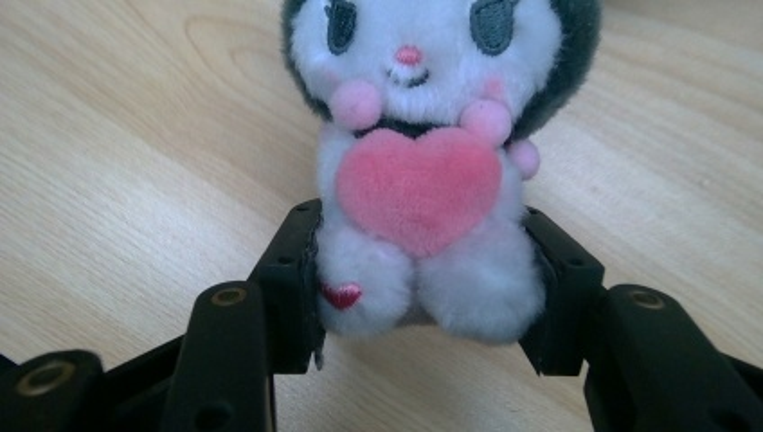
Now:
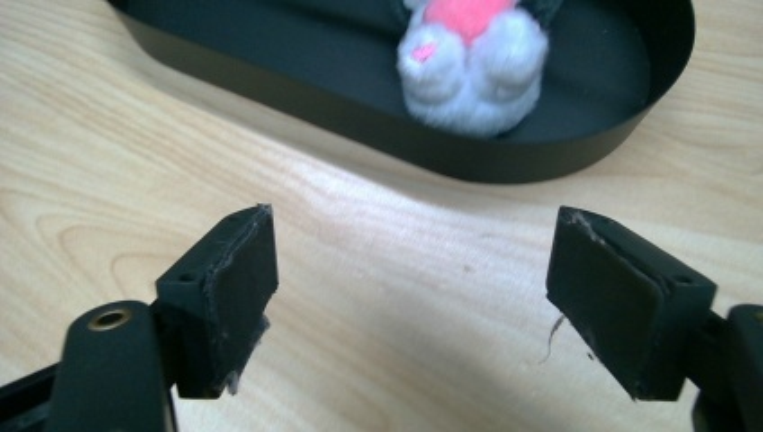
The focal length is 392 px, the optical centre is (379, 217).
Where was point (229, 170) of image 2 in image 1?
out of view
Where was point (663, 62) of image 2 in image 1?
out of view
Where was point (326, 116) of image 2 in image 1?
out of view
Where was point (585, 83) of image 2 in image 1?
out of view
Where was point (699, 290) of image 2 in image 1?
on the gripper
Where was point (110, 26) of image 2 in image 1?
out of view
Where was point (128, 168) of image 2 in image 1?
out of view
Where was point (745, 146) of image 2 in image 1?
out of view
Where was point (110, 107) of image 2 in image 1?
out of view
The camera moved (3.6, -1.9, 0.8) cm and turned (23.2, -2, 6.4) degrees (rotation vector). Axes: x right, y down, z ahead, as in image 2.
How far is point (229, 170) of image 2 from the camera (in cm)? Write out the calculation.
Same point in image 1: out of view, so can't triangulate
Depth by eye ≈ 17.4 cm
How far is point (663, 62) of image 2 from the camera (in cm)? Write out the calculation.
Same point in image 1: out of view, so can't triangulate
Depth by eye ≈ 16.9 cm
